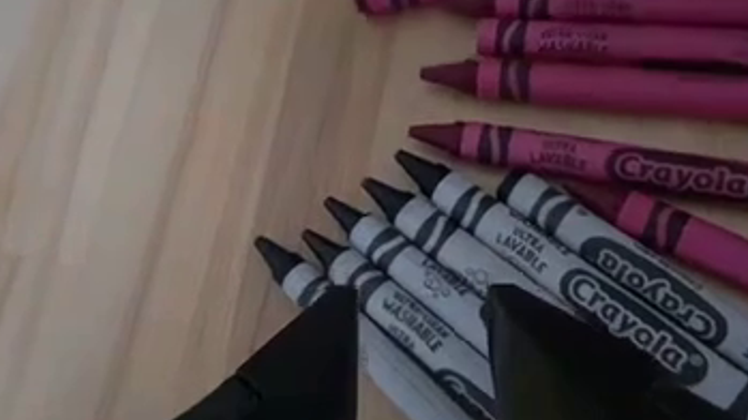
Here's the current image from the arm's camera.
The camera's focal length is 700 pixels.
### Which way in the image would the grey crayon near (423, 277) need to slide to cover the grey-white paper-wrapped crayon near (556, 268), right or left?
right

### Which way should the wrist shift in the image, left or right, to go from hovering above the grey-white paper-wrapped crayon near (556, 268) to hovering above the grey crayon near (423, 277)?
left

